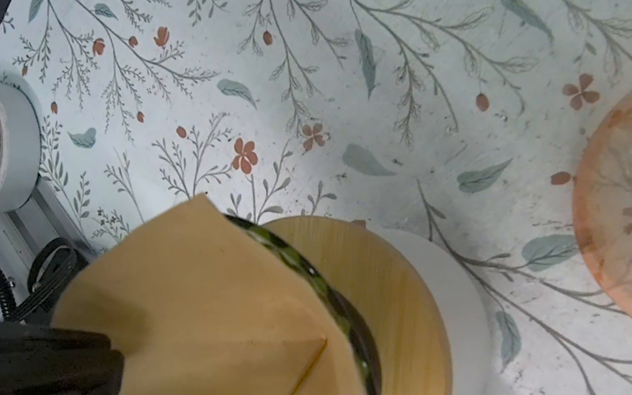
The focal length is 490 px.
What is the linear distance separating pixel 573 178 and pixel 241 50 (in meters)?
0.196

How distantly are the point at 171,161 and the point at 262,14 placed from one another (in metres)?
0.102

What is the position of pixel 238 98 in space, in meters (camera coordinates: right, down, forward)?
(-0.046, -0.053, 0.301)

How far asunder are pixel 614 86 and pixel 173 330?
203 mm

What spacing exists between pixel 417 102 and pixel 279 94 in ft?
0.268

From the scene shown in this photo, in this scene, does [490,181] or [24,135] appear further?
[24,135]

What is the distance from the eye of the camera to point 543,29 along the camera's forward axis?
0.228m

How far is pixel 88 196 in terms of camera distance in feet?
1.154

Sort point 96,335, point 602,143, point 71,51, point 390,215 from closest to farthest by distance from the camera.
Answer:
1. point 96,335
2. point 602,143
3. point 390,215
4. point 71,51

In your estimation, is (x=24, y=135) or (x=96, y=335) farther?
(x=24, y=135)

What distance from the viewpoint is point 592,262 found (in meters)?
0.208

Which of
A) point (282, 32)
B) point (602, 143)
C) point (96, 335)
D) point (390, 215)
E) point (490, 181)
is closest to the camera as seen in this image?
point (96, 335)

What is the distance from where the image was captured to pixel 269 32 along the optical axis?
29.5 centimetres

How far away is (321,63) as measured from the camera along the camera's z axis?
0.912 ft

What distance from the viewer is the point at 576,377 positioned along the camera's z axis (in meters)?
0.207

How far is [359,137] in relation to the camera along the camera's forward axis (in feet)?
0.865

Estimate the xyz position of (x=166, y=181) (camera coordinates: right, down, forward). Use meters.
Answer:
(-0.097, -0.008, 0.322)

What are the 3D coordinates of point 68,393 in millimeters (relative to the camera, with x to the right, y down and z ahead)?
(-61, 45, 116)

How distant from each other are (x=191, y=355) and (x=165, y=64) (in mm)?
234

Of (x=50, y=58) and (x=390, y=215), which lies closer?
(x=390, y=215)

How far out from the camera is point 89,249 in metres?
0.350

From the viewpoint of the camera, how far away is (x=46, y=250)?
1.176ft
